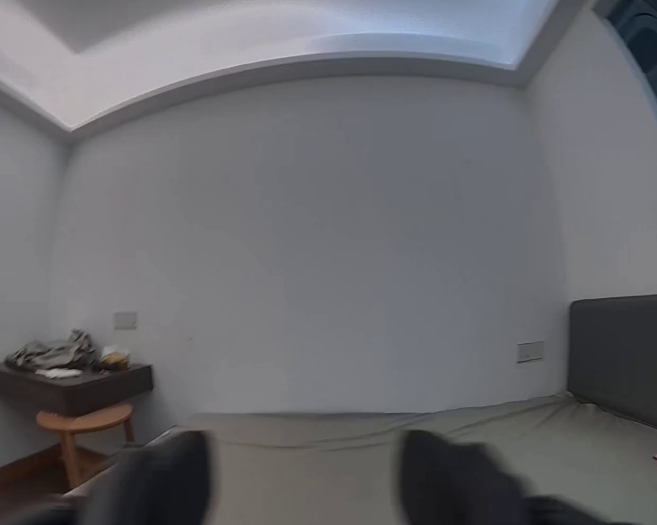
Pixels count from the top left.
So how far away from us is the spot at pixel (413, 126) in this picture in feet? Just the number. Answer: 5.0
What is the true 3D distance from the spot at pixel (190, 355) to the spot at pixel (484, 266) in feet? Just the number. Answer: 5.1
Need depth of the spot at pixel (484, 266) from the camera. Give it in feet. Just the number. Answer: 4.5
What's the camera depth reading for the spot at pixel (342, 100) in feet? Just the number. Answer: 5.2
between the spot at pixel (210, 128) and the spot at pixel (190, 355) which is further from camera Answer: spot at pixel (210, 128)
From where this photo was taken, how far away is the spot at pixel (99, 272) in feet? Just the number. Answer: 4.9
